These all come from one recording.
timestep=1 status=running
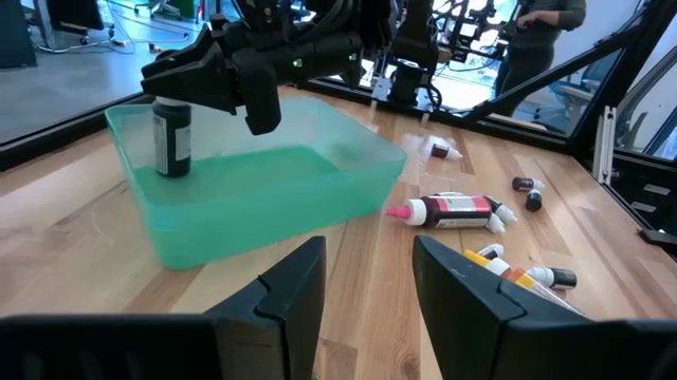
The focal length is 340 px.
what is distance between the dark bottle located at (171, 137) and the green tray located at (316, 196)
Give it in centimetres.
approximately 16.2 cm
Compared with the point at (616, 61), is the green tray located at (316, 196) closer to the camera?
yes
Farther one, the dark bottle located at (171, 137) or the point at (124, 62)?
the point at (124, 62)
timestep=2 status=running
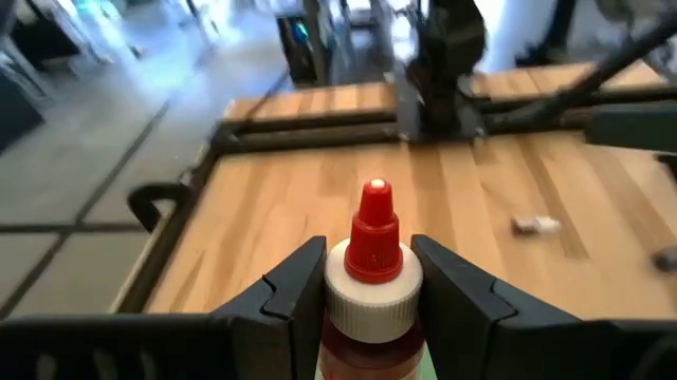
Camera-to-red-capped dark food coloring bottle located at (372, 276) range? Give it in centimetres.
approximately 8.5 cm
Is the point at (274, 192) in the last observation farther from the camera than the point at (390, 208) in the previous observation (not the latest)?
yes
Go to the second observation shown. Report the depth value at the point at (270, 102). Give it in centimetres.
approximately 67.5 cm
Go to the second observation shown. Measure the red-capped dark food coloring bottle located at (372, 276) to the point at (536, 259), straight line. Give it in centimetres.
approximately 34.9 cm
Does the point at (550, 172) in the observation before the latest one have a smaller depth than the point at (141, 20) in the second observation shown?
yes
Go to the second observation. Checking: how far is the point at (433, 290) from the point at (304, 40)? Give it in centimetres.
approximately 238.9 cm
